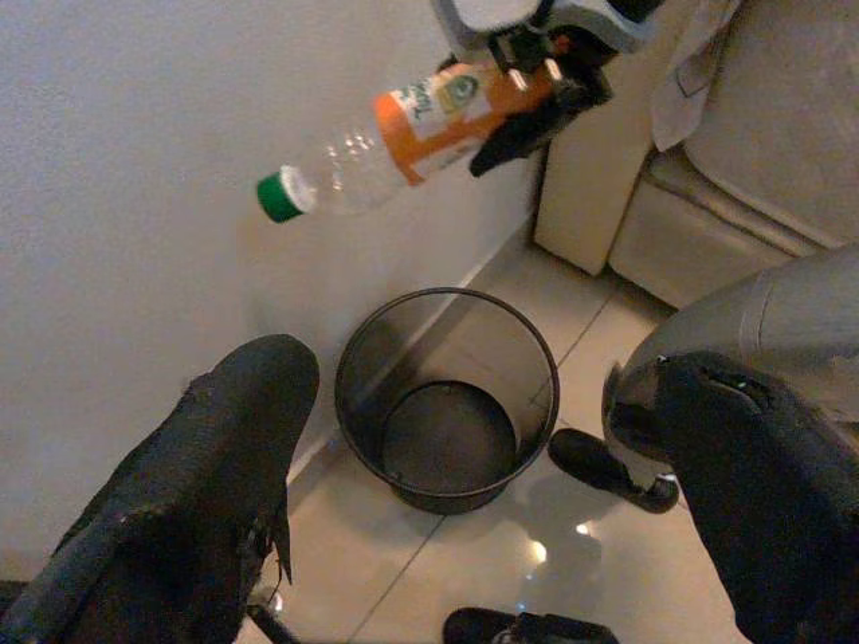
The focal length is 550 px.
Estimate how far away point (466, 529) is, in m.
0.761
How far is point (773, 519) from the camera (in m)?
0.070
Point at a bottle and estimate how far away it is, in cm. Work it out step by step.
Location: (427, 124)
Edge pixels: (377, 97), (426, 177)
Size in pixels = sqrt((426 - 377)^2 + (177 - 97)^2) = 94 px
True size: about 5.2 cm
Distance = focal length * true size / size in pixels = 550 * 5.2 / 94 = 30.4 cm
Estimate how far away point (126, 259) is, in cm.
35.1
